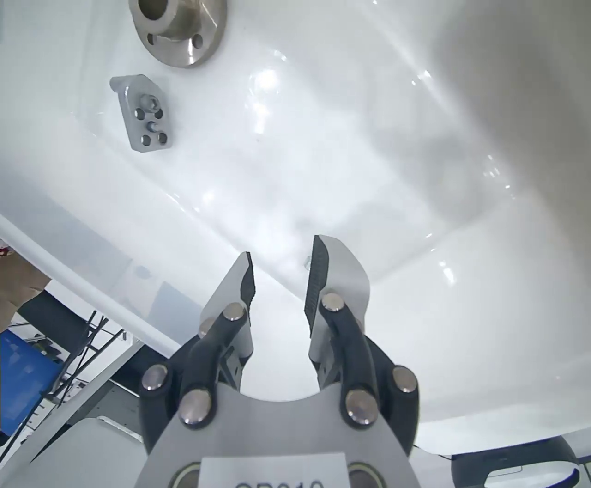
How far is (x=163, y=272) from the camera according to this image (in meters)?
0.250

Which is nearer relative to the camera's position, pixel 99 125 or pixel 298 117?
pixel 298 117

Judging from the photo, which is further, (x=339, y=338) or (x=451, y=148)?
(x=451, y=148)

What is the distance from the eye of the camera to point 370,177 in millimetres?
144

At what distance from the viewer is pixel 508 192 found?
0.406 feet

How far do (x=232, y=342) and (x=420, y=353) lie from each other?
0.219 meters

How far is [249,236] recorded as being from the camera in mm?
196

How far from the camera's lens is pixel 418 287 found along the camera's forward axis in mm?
179

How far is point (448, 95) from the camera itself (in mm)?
108

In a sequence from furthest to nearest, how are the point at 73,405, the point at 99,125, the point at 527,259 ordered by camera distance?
the point at 73,405 > the point at 99,125 > the point at 527,259

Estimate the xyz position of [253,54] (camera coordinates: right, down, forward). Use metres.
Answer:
(-0.020, -0.108, 0.121)

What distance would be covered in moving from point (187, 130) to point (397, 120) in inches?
5.56

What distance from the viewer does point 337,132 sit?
0.134 metres

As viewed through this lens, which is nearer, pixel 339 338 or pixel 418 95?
pixel 339 338

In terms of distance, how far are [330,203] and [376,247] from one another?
1.98 inches

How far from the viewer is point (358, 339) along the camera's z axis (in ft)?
0.239

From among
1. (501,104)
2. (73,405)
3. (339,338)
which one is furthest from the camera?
(73,405)

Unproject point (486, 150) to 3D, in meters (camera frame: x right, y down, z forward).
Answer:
(0.112, -0.052, 0.116)

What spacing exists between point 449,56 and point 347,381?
0.150m

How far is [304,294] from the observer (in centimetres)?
21.7

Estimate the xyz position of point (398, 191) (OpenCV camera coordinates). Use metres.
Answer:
(0.073, -0.033, 0.144)

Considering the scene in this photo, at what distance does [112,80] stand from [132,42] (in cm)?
2.9

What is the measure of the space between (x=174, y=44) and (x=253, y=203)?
0.361 feet
